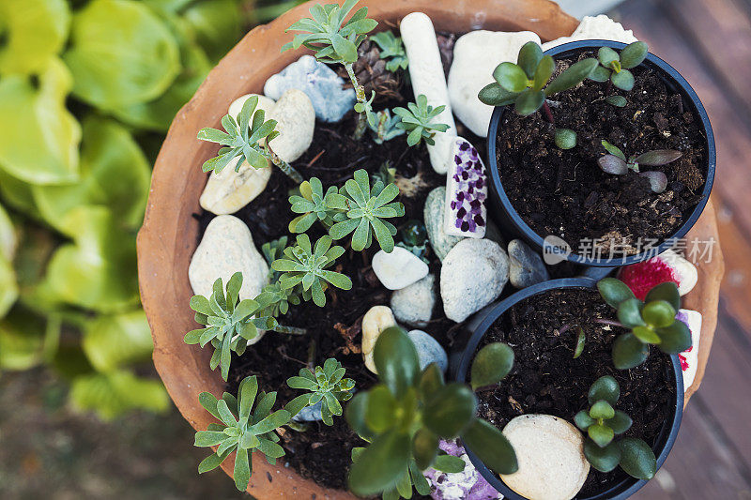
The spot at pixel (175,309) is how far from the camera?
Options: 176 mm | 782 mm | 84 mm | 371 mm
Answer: 371 mm
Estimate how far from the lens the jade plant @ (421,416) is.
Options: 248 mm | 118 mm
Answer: 248 mm
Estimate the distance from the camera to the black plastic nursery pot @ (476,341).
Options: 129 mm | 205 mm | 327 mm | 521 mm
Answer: 327 mm
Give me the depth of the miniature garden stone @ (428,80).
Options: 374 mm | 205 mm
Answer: 374 mm
